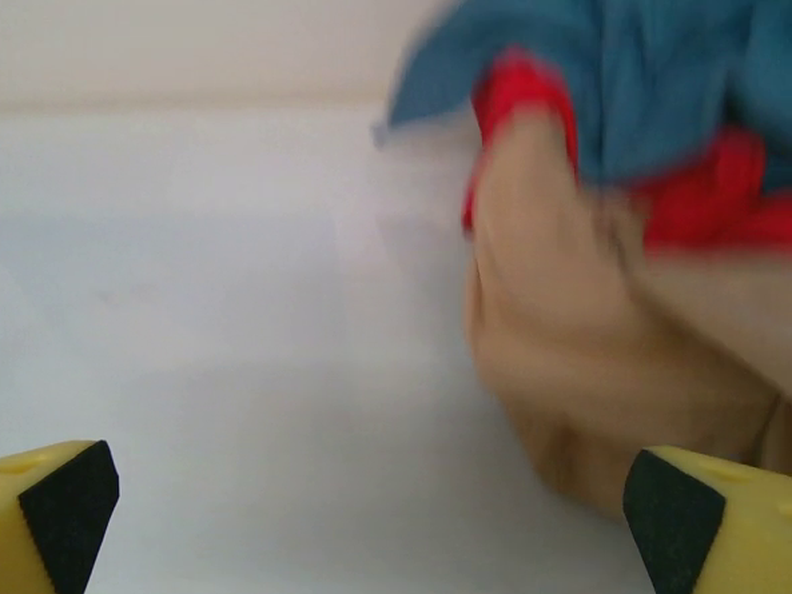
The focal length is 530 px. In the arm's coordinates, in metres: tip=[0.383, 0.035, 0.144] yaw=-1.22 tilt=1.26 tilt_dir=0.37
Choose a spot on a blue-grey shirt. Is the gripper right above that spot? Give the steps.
Blue-grey shirt: at (633, 56)
Spot straight below the gripper: below the picture
Gap right in the picture ≈ 0.111 m
Gap up in the picture ≈ 0.182 m
Picture right, in the arm's axes = (cos(yaw), sin(yaw)) = (cos(-1.22), sin(-1.22)) = (0.344, -0.939)
Picture up, in the arm's axes = (-sin(yaw), cos(yaw)) = (0.939, 0.344)
Move = gap right × picture right + gap up × picture up = 0.111 × (0.344, -0.939) + 0.182 × (0.939, 0.344) = (0.209, -0.042) m
Target = tip + move = (0.383, 0.035) + (0.209, -0.042) = (0.592, -0.007) m
Distance to move = √(0.209² + (-0.042)²) = 0.213 m
Lined up (within 0.02 m)? 0.213 ≥ 0.02, so no
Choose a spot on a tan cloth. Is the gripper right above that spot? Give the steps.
Tan cloth: at (578, 349)
Spot straight below the gripper: below the picture
Gap right in the picture ≈ 0.059 m
Gap up in the picture ≈ 0.051 m
Picture right, in the arm's axes = (cos(yaw), sin(yaw)) = (cos(-1.22), sin(-1.22)) = (0.344, -0.939)
Picture up, in the arm's axes = (-sin(yaw), cos(yaw)) = (0.939, 0.344)
Move = gap right × picture right + gap up × picture up = 0.059 × (0.344, -0.939) + 0.051 × (0.939, 0.344) = (0.068, -0.038) m
Target = tip + move = (0.383, 0.035) + (0.068, -0.038) = (0.451, -0.003) m
Distance to move = √(0.068² + (-0.038)²) = 0.078 m
Lined up (within 0.02 m)? 0.078 ≥ 0.02, so no
